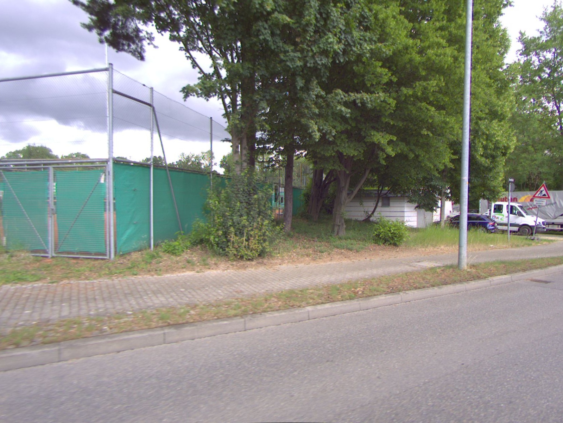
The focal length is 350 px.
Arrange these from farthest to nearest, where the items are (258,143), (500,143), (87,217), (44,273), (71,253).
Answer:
1. (500,143)
2. (258,143)
3. (71,253)
4. (87,217)
5. (44,273)

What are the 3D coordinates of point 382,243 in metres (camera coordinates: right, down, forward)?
(3.41, 1.03, 11.53)

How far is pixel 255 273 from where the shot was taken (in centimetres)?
708

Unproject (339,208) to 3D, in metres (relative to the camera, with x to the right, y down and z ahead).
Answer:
(2.14, -0.10, 12.80)

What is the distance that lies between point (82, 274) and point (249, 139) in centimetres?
565

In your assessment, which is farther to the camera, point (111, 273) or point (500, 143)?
point (500, 143)

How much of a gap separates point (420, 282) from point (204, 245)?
492cm

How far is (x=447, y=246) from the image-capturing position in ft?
40.8

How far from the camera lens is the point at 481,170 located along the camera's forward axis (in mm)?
17972

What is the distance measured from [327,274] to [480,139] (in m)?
11.8

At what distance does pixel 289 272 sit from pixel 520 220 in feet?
79.1

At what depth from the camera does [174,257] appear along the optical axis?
762 cm

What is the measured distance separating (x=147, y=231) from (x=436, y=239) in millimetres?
9876

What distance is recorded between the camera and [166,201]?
32.3ft

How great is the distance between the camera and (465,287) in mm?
7047

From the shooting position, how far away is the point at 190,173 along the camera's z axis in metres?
11.1

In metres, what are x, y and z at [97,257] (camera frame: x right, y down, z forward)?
(-3.97, 0.96, 7.62)

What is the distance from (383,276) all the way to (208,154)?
7468 mm

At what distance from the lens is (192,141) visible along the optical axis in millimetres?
11013

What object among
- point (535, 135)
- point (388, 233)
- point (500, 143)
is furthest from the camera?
point (535, 135)

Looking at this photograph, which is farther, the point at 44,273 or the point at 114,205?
the point at 114,205

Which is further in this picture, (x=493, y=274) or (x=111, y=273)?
(x=493, y=274)

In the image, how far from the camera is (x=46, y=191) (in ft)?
25.9
